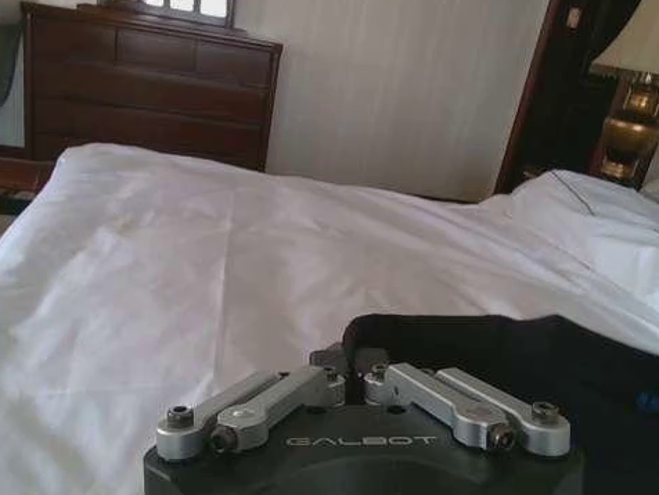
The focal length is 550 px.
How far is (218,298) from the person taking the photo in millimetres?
686

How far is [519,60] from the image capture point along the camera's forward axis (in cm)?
331.1

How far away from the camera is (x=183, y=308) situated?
2.142ft

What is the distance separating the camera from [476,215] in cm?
139.3

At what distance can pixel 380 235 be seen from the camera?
1.045 meters

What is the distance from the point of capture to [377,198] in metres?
1.297

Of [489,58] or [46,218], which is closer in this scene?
[46,218]

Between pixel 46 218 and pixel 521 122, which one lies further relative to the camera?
pixel 521 122

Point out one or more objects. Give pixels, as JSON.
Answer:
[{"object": "black cloth", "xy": [590, 377]}]

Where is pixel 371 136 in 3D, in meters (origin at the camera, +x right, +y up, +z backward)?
(0.257, 0.677, -3.335)

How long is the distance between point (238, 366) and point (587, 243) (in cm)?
83.3

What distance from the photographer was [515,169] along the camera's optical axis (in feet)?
11.256

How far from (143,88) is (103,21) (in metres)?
0.330

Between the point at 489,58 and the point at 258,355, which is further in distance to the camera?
the point at 489,58

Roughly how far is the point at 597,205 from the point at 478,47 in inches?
91.70

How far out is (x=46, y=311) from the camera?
62.3cm

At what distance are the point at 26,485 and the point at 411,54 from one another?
315.5 centimetres

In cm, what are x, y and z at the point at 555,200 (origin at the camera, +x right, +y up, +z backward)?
(51.9, 10.8, -126.1)
